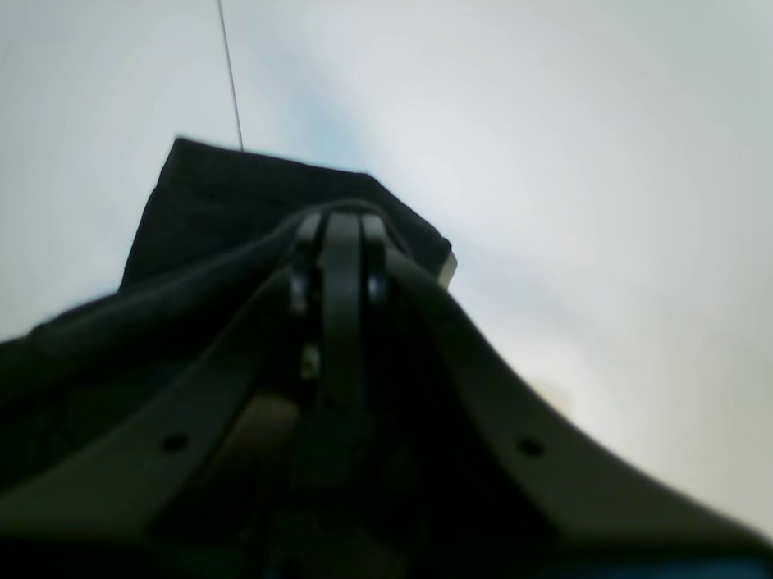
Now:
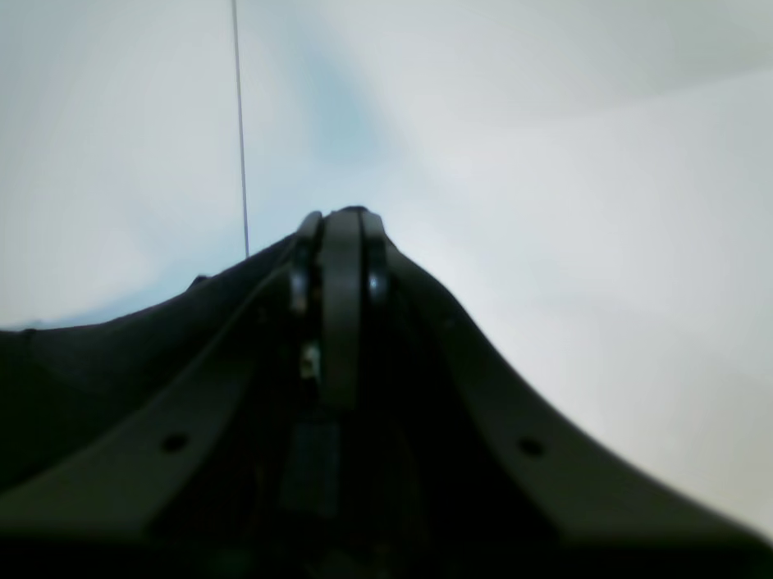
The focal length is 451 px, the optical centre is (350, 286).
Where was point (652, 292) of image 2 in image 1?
[633, 80]
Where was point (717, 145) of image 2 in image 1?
out of view
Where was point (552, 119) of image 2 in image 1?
out of view
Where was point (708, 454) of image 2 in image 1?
[694, 226]
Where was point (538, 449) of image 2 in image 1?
on the gripper
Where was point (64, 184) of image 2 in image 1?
[55, 62]
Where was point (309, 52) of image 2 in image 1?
out of view
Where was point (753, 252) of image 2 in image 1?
[730, 28]
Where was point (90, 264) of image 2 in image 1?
[89, 134]
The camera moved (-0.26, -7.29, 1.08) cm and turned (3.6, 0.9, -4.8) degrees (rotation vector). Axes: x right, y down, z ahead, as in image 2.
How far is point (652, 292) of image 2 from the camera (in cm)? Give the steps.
Match in image 1: (633, 80)
Lens distortion: small
With the camera's turn undone = (633, 80) rotated by (-3.6, -0.9, 4.8) degrees = (631, 138)
Shift in y = 138 − 292 = -154 px
Pixels from centre = 138 − 286 = -148 px
Depth = (focal length × move down − pixels from centre × move ahead) / shift = (451 × (-7.29) − (-148) × 1.08) / (-154) = (-3287.79 − (-159.84)) / (-154) = -3127.95 / (-154) = 20.3 cm
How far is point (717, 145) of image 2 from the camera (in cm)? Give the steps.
Match in image 1: out of view, so can't triangulate
Estimated depth ≈ 20.5 cm
